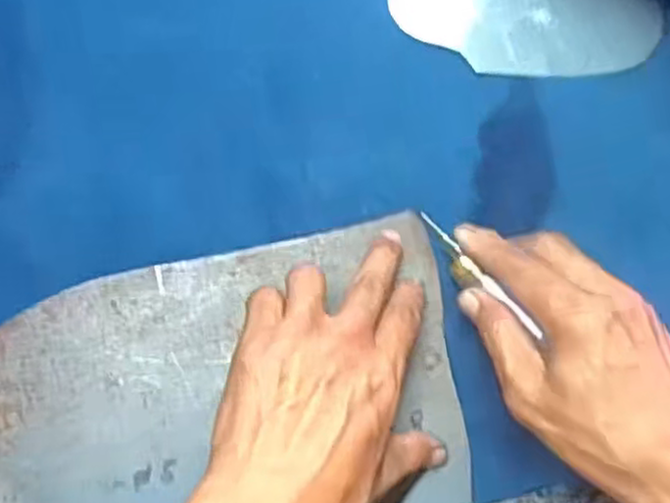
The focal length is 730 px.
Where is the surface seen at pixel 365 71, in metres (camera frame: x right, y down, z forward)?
(0.017, -0.103, 0.413)

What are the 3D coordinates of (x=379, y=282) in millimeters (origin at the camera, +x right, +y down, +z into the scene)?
(22, 15, 367)

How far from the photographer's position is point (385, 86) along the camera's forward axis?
413 mm

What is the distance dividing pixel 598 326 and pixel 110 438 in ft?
0.82

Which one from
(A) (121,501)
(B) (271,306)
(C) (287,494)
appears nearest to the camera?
(C) (287,494)

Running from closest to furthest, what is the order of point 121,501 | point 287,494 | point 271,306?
point 287,494, point 271,306, point 121,501

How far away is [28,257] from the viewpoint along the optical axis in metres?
0.39

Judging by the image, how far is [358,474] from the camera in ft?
1.02

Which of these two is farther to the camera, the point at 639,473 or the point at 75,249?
the point at 75,249

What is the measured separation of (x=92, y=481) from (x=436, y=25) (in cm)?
31.2

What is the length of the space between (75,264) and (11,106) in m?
0.09

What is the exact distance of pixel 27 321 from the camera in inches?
15.26

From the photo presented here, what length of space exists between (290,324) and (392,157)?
0.13 metres

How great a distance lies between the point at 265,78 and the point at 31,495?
254 mm

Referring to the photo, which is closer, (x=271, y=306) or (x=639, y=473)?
(x=639, y=473)

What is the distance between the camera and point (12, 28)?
0.40m

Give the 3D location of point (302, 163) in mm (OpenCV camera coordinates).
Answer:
(-18, -49, 404)

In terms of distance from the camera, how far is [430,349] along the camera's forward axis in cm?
40.2

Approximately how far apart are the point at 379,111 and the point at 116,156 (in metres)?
0.15

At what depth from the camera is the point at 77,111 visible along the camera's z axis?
397 mm

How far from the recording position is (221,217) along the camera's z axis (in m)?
0.40

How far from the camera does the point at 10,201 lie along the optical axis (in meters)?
0.39
